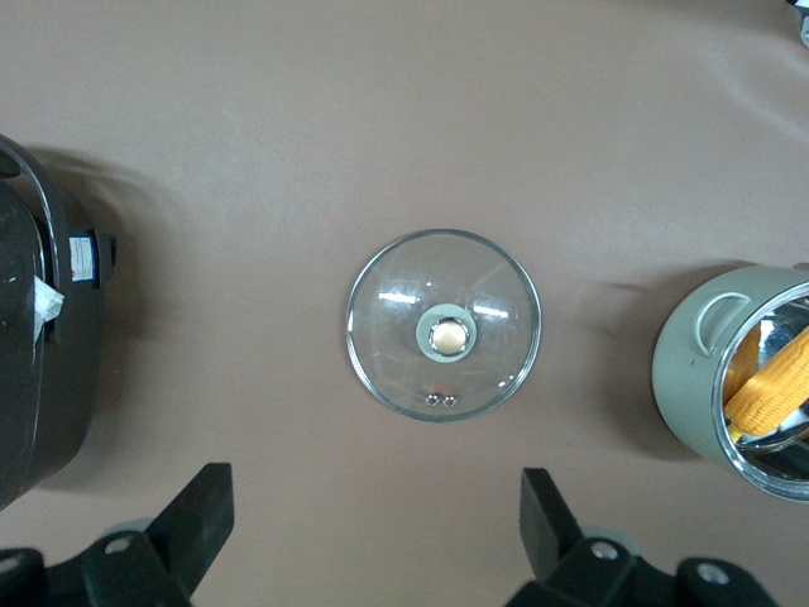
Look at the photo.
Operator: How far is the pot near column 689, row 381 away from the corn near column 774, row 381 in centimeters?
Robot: 9.9
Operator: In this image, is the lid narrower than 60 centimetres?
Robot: Yep
